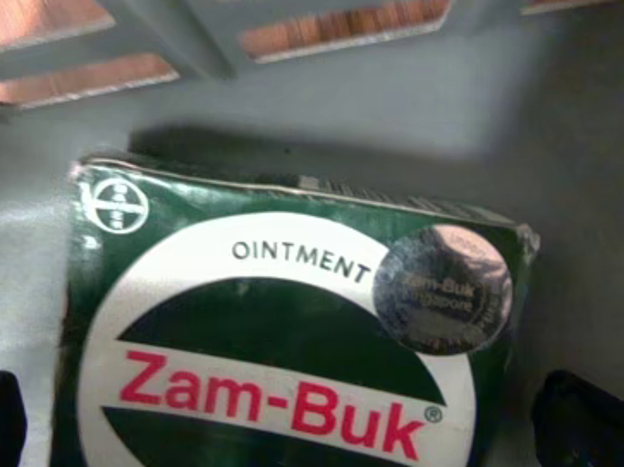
Operator: Compare the depth of the spot at pixel (48, 155) and the spot at pixel (226, 357); which is closer to the camera?
Options: the spot at pixel (48, 155) | the spot at pixel (226, 357)
Robot: the spot at pixel (226, 357)
Operator: Tell me the distance from the viewpoint to the spot at pixel (131, 174).
Options: 9 cm | 17 cm
Robot: 9 cm
Operator: At what distance from the camera does the spot at pixel (310, 320) appear?
Options: 9 cm | 5 cm
Robot: 9 cm
Operator: How far is the spot at pixel (384, 306) from me, looking through this camera?
Options: 14 cm | 6 cm | 9 cm
Robot: 9 cm
